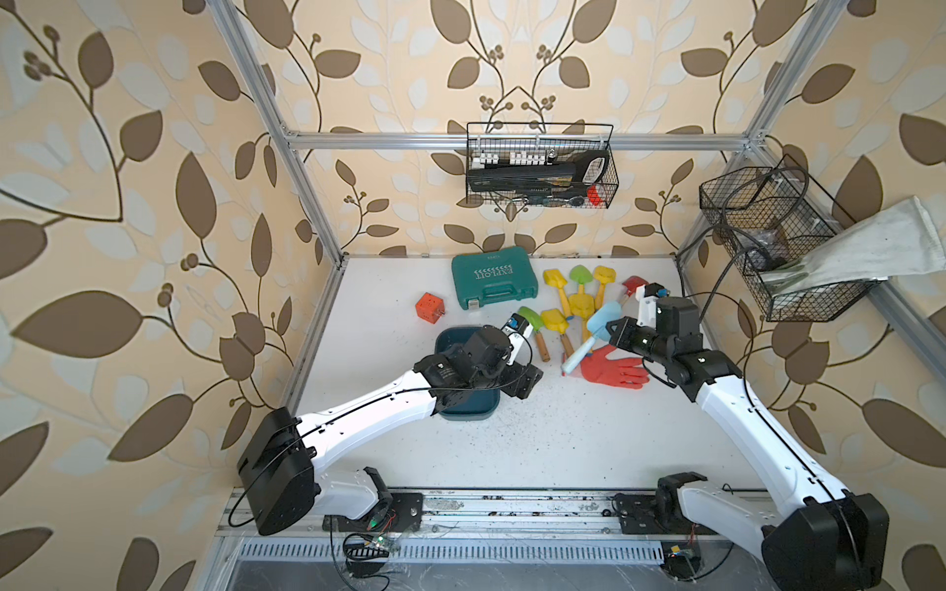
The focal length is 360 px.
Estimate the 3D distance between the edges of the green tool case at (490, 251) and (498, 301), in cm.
16.8
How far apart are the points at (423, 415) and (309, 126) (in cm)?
80.2
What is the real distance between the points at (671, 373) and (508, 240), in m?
0.73
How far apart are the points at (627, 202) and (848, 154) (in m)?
0.48
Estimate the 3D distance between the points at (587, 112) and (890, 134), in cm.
54.7
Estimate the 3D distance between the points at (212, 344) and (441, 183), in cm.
66.1
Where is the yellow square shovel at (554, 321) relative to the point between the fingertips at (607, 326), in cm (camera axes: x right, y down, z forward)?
-8.2, 0.5, 20.7
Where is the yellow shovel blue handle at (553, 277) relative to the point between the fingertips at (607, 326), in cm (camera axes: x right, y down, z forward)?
-6.2, -12.4, 33.6
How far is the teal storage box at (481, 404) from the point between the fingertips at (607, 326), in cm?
33.8
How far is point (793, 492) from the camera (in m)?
0.41
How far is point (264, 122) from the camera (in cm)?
88.5
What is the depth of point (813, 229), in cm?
72.7
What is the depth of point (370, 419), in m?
0.48
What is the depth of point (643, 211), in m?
1.13
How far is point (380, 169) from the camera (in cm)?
101.5
